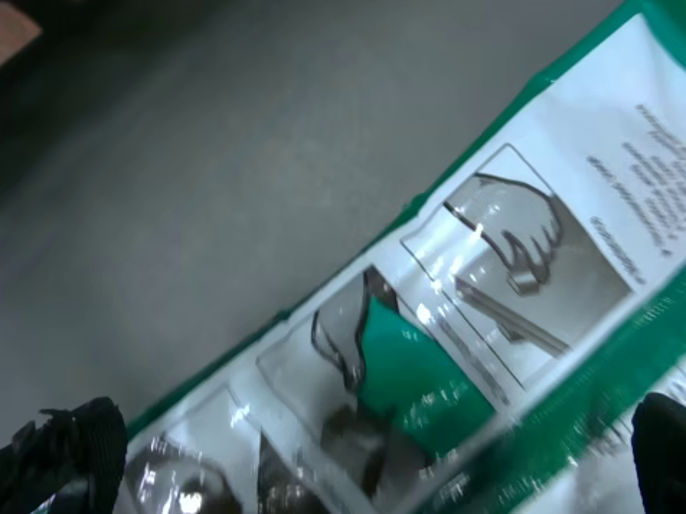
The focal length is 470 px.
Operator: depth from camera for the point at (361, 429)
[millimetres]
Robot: 121
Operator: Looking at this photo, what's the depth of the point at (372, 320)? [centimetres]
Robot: 12.3
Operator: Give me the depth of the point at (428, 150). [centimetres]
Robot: 13.2
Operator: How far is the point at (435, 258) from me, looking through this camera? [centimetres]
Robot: 12.3
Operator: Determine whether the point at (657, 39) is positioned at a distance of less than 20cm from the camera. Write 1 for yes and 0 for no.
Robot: 1
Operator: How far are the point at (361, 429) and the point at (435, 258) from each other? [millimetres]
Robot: 49
